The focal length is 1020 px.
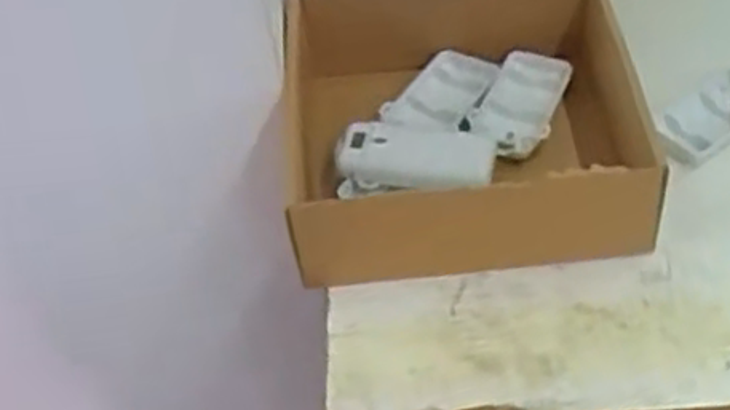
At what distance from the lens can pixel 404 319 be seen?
21.78 inches

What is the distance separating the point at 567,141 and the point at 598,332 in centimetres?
13.4

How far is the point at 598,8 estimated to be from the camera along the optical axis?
635mm

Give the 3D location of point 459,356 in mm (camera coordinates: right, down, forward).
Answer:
(50, 80, 534)

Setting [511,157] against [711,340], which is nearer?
[711,340]

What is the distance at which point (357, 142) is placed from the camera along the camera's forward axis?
0.608 metres

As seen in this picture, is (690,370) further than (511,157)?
No

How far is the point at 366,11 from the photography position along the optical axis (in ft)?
2.167

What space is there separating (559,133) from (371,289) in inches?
6.15

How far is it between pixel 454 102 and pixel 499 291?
0.145 meters

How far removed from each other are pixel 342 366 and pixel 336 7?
241 mm

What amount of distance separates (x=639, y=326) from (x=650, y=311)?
0.012m

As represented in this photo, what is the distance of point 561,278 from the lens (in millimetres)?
567

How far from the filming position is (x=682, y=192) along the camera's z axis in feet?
1.950

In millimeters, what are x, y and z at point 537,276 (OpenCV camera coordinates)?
(97, 41, 570)

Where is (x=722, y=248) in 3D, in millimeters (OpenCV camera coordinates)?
(204, 25, 565)

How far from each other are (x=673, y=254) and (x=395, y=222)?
0.163m

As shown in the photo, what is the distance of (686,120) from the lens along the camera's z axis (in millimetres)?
622

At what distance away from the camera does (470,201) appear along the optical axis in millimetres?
528

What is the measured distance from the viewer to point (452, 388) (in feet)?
1.713
